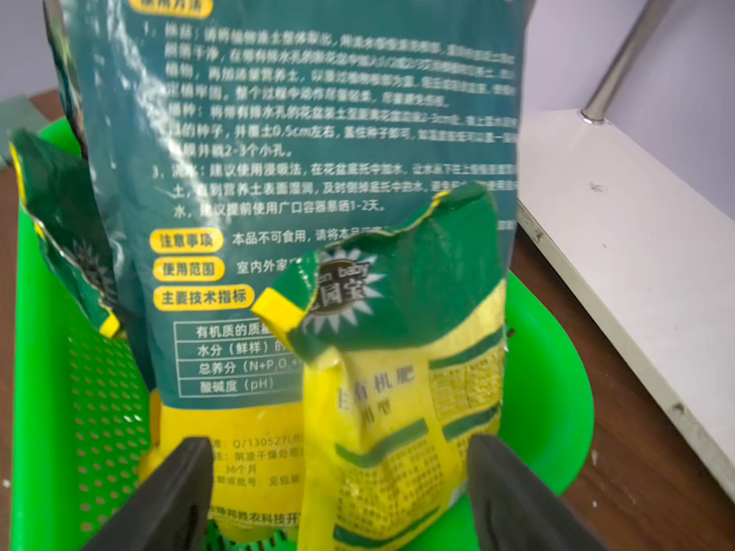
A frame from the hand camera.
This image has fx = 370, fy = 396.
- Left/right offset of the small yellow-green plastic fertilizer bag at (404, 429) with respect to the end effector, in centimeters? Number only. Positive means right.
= 2.9
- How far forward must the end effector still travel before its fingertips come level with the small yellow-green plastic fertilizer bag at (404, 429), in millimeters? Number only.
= 40
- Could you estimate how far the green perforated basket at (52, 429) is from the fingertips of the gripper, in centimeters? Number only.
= 14.7
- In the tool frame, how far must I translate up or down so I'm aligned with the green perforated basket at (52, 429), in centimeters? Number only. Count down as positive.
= 5.7
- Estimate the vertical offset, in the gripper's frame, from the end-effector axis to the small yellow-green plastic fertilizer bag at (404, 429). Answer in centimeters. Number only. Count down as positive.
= 3.9
